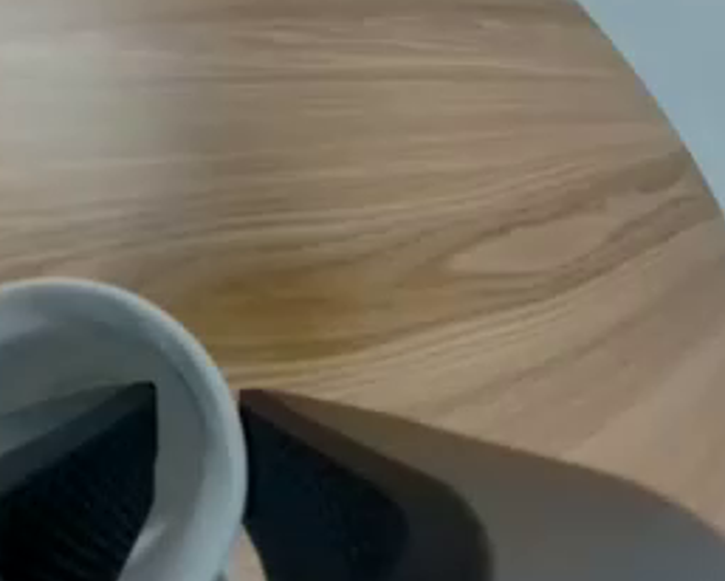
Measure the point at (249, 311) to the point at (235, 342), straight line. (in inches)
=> around 0.5in
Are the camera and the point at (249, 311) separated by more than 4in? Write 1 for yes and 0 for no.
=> 1
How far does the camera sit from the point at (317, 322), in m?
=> around 0.176m
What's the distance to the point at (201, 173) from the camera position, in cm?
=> around 17.5cm
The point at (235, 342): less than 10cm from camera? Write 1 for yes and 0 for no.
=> 0
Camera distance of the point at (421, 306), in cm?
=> around 19.8cm
